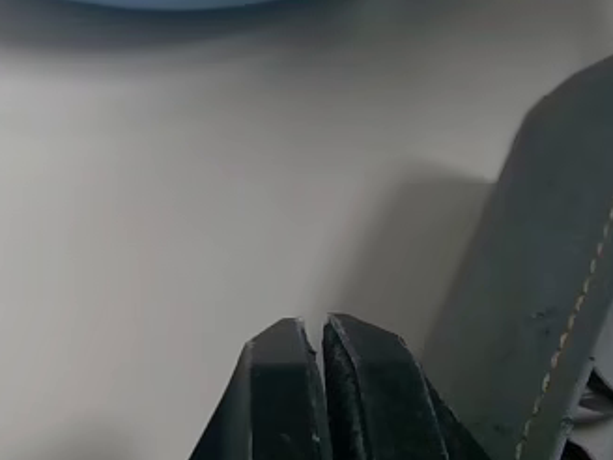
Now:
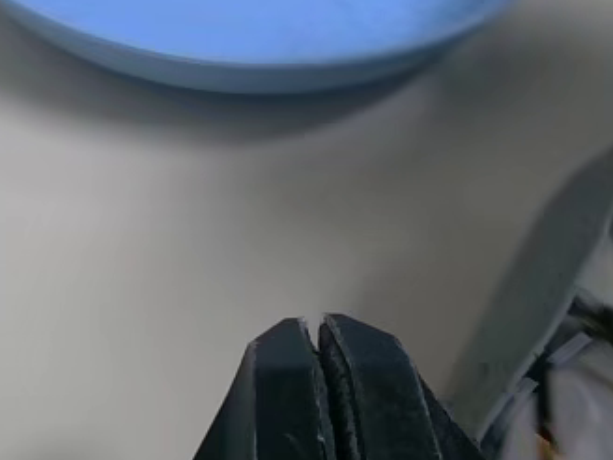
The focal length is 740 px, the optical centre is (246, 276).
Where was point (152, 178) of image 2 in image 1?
[98, 113]
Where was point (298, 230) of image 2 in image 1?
[264, 158]
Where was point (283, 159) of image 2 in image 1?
[240, 81]
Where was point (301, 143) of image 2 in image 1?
[258, 60]
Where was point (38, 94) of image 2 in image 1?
out of view
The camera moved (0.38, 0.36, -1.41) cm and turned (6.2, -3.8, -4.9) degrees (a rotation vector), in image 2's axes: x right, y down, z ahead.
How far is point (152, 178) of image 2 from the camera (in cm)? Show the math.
In image 1: (98, 113)
Lens distortion: small
Corrected for the turn = (98, 113) rotated by (-6.2, 3.8, 4.9) degrees = (161, 187)
Shift in x = 161 - 152 = 9 px, too small to triangulate
Estimated depth: about 18.8 cm
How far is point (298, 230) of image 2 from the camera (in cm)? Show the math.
In image 1: (264, 158)
Lens distortion: small
Corrected for the turn = (264, 158) rotated by (-6.2, 3.8, 4.9) degrees = (319, 243)
Shift in x = 319 - 298 = 21 px
Pixels from centre = 319 - 246 = 73 px
Depth = (focal length * move right - pixels from centre * move ahead) / shift = (740 * 0.38 - 73 * (-1.41)) / 21 = (281.2 - (-102.93)) / 21 = 384.13 / 21 = 18.3 cm
